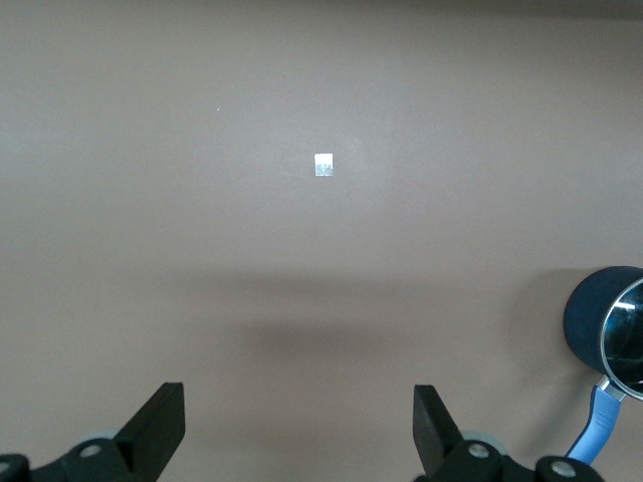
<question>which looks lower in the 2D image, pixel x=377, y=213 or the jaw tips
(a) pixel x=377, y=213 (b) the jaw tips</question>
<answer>b</answer>
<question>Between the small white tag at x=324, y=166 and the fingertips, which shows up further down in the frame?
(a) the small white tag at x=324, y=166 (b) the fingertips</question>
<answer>b</answer>
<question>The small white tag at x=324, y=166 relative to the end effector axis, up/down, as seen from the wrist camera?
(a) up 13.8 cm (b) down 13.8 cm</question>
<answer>a</answer>
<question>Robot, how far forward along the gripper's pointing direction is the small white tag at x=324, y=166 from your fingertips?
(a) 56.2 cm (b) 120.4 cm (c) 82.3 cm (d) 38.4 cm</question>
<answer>d</answer>
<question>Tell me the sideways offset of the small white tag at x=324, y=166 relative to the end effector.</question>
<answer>Right 0.9 cm</answer>
